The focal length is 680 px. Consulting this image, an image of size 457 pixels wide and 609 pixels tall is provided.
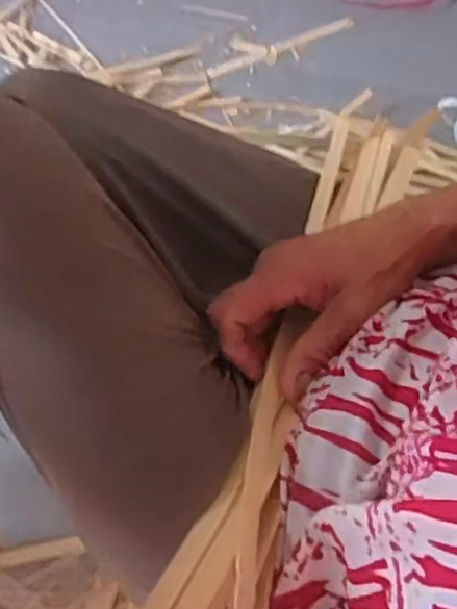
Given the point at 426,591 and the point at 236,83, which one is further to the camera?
the point at 236,83

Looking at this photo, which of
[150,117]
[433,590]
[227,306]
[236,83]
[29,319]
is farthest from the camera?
[236,83]

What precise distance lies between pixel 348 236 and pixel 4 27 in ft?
2.799

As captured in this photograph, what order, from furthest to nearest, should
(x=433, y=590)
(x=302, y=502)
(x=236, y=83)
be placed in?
(x=236, y=83)
(x=302, y=502)
(x=433, y=590)

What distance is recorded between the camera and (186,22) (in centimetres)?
103.6

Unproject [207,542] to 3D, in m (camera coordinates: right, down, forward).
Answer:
(-0.010, 0.110, 0.323)

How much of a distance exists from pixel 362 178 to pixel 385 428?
0.223 metres

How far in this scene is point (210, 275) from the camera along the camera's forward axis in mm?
450

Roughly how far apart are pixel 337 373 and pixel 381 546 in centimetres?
10.1

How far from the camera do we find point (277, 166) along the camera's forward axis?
0.479 m

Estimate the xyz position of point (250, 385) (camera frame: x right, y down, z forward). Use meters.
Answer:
(0.012, 0.046, 0.397)

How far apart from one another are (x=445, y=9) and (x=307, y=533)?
0.939 m

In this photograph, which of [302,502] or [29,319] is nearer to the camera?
[29,319]

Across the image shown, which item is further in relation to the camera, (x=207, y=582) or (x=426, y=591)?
(x=207, y=582)

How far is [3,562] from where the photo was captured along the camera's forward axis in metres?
0.831

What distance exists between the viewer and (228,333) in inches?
14.95

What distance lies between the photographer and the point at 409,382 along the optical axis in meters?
0.345

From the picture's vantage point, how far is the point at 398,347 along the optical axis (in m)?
0.354

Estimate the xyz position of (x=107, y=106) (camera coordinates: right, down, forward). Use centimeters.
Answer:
(-8.6, -14.1, 46.7)

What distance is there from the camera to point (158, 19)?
1035 millimetres

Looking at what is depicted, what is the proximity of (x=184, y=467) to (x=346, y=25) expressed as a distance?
87.3 centimetres

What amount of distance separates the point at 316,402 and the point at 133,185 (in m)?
0.192

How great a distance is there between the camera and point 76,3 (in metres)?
1.030
